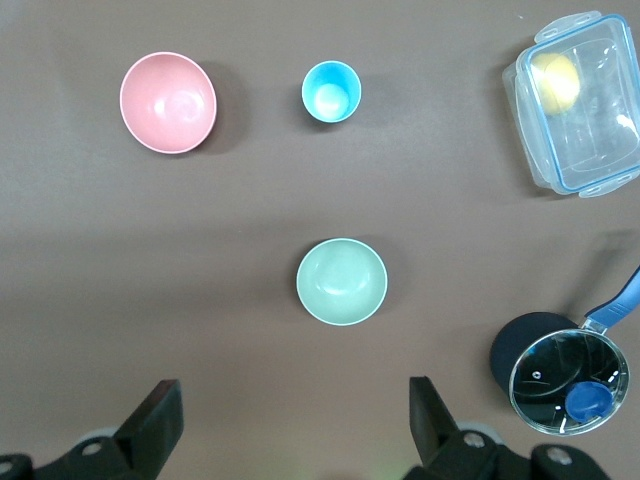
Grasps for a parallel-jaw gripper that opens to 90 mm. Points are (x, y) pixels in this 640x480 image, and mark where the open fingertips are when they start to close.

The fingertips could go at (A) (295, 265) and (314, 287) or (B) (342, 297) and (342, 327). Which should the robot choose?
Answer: B

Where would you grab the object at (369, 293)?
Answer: [[292, 281], [316, 279]]

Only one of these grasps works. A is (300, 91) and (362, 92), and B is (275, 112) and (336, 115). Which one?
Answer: A

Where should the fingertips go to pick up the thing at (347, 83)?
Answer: [[300, 96], [362, 93]]

